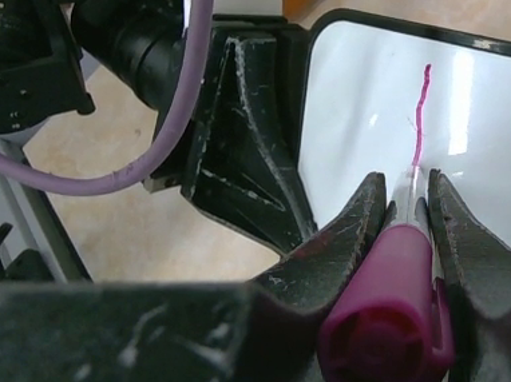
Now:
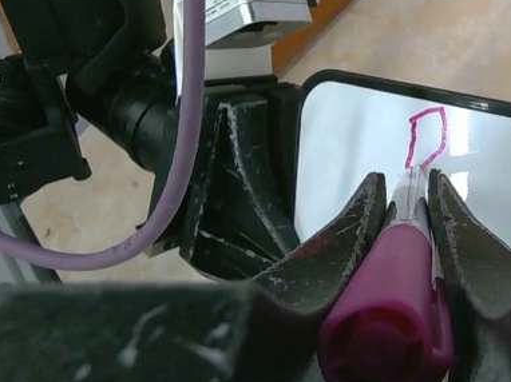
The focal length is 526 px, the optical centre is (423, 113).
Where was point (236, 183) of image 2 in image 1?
[240, 122]
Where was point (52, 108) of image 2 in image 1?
[57, 38]
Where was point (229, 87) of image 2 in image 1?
[238, 23]
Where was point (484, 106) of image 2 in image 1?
[501, 49]
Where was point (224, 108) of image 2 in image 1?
[231, 43]
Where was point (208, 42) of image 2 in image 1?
out of view
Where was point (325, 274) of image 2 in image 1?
on the gripper
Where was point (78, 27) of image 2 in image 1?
out of view
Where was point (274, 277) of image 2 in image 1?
on the gripper
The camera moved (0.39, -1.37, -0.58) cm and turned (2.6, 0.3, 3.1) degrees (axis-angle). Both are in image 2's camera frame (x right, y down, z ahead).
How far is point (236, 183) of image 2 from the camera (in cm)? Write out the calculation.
Match in image 1: (240, 122)
Lens distortion: small
Corrected for the turn = (240, 122) rotated by (-2.6, -0.3, -3.1) degrees = (238, 156)
Parallax in y = 156 − 183 = -27 px
Pixels from centre = 156 − 113 = 43 px
Depth = (focal length × move down − pixels from centre × move ahead) ÷ parallax = (526 × (-1.37) − 43 × (-0.58)) ÷ (-27) = (-720.62 − (-24.94)) ÷ (-27) = -695.68 ÷ (-27) = 25.8 cm
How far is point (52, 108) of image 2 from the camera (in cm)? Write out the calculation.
Match in image 1: (57, 38)
Lens distortion: too large to triangulate
Estimated depth ≈ 27.6 cm
